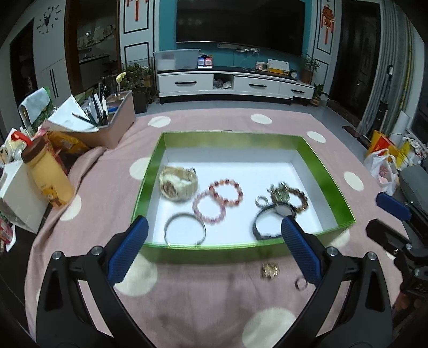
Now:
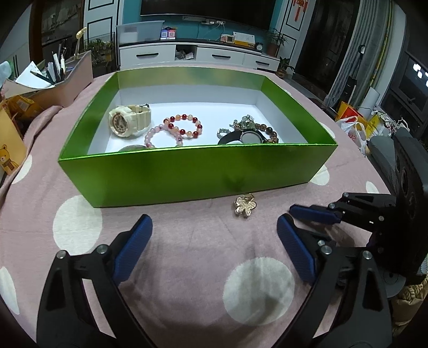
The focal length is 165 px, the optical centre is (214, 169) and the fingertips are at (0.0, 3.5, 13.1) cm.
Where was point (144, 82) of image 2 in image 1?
[189, 144]
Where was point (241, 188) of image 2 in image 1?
[269, 256]
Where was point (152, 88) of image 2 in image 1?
[196, 149]
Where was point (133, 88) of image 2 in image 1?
[179, 148]
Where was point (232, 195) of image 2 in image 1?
[262, 260]
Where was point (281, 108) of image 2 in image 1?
[314, 174]
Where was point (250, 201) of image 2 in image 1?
[274, 268]
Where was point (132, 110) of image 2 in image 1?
[180, 176]
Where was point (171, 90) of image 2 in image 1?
[215, 153]
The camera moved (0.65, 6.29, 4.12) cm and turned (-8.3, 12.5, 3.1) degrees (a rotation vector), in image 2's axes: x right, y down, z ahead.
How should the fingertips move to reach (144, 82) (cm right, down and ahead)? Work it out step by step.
In image 1: (189, 144)
Lens distortion: too large to triangulate
Estimated depth ~ 23.0 cm
Right of the camera ~ -11.7 cm
Down from the camera ~ -14.7 cm
From the fingertips = (right, down, depth) - fingertips = (-11.7, -14.7, 23.0) - (0.0, 3.5, 13.1) = (-11.7, -18.2, 9.9) cm
Is that point where the fingertips would close? no
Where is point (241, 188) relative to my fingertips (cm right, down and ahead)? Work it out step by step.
In image 1: (269, 256)
Lens distortion: too large to triangulate
Estimated depth ~ 16.6 cm
Right of the camera = (x - centre x) * depth / focal length = (241 - 214) * 16.6 / 165 = 2.7 cm
Down from the camera = (y - centre y) * depth / focal length = (188 - 169) * 16.6 / 165 = 1.9 cm
From the fingertips = (right, down, depth) - fingertips = (2.7, 1.9, 16.6) - (0.0, 3.5, 13.1) = (2.7, -1.6, 3.5) cm
Is that point where the fingertips would close? no
